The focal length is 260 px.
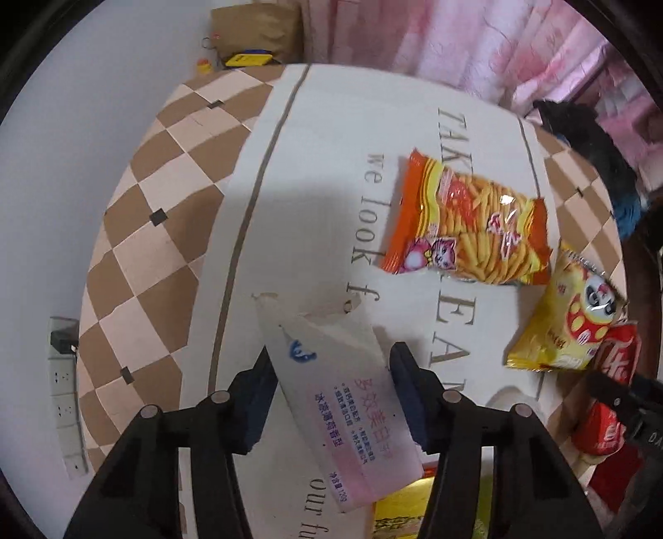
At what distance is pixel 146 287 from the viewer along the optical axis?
13.7 centimetres

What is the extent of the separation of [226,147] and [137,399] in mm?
192

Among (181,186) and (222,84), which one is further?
(222,84)

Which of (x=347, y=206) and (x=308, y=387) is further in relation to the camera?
(x=347, y=206)

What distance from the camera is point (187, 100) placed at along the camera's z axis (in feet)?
0.569

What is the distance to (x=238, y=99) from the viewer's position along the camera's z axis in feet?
0.559

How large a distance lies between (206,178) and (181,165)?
0.033m

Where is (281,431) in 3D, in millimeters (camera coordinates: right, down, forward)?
(-29, 83, 123)

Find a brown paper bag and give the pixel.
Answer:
(260, 29)

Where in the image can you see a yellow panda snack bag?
[568, 327]

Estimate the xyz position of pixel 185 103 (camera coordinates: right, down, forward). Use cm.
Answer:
(-14.6, -17.6, 17.2)

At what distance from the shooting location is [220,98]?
0.172 m

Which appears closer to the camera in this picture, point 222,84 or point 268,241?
point 268,241

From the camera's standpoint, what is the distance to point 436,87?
0.579 feet

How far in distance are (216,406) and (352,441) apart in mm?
57

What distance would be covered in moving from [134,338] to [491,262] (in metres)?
0.232

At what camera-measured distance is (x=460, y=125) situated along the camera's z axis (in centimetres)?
16.6

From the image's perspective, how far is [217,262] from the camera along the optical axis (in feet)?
0.463

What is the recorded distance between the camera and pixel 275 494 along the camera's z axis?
0.374 feet
